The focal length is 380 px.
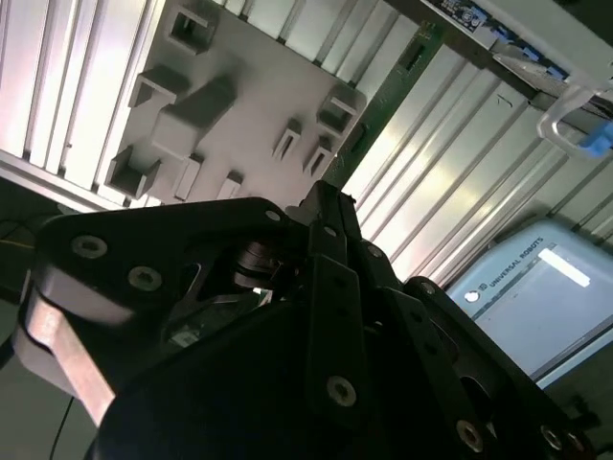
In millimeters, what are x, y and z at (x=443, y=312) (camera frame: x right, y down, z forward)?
(42, 26, 116)

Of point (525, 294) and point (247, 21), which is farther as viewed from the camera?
point (525, 294)

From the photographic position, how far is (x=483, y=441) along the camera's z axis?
67mm

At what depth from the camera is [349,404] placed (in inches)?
2.53

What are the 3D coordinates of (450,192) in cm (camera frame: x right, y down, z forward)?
(16.5, -4.0, 42.9)

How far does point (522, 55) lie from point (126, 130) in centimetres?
37.2

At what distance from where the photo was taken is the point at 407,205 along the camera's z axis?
439 mm

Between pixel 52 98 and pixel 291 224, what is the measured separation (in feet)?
1.308

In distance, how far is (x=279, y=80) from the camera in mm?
369

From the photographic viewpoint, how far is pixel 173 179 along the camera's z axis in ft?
1.399

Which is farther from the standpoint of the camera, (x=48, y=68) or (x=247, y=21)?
(x=48, y=68)

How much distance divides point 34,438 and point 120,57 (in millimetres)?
1742

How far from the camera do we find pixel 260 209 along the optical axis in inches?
4.58

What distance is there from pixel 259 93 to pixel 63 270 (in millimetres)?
338

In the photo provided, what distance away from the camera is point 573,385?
1.815 meters

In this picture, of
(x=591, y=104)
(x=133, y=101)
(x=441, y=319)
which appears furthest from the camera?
(x=133, y=101)

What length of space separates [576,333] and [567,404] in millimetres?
1844

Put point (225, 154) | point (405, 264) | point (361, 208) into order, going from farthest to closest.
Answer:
point (405, 264)
point (361, 208)
point (225, 154)

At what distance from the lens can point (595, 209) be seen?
1.413 feet

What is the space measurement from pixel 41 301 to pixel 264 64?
33.6cm

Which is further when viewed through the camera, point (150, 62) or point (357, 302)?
point (150, 62)

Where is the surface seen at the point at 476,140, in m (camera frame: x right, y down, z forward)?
(0.180, -0.091, 0.396)

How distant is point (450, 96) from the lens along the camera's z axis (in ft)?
1.229
